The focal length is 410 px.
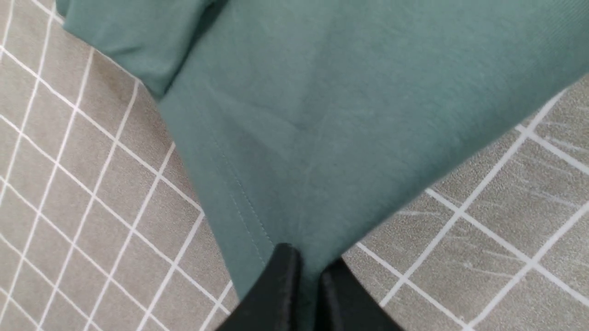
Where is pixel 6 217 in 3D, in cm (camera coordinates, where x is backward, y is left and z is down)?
(-33.7, 23.4, 3.8)

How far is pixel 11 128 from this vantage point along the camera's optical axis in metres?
0.314

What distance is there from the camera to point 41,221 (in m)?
0.322

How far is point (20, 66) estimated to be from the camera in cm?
29.8

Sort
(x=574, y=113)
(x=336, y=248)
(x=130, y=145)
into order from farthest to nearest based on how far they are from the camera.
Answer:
(x=130, y=145) → (x=574, y=113) → (x=336, y=248)

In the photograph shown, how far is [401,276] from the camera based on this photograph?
220 mm

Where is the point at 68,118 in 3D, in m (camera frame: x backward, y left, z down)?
(-0.291, 0.158, -0.036)

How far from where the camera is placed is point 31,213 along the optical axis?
0.324 meters

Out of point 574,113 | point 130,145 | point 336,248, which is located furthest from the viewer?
point 130,145

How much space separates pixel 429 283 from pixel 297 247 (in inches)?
5.13

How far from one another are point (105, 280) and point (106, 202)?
0.200 ft

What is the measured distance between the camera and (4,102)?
31.2 cm

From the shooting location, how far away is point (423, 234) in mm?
213

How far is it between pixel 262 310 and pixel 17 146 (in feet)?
1.034

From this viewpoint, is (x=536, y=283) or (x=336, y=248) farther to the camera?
(x=536, y=283)

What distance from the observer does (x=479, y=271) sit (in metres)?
0.206

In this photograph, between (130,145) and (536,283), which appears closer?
(536,283)

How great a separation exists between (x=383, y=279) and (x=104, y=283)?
0.208 meters

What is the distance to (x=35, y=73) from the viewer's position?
294mm

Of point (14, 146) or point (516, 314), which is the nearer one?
point (516, 314)

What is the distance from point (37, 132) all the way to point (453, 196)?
287mm

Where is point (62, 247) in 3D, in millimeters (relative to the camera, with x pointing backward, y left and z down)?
(-318, 178, 58)
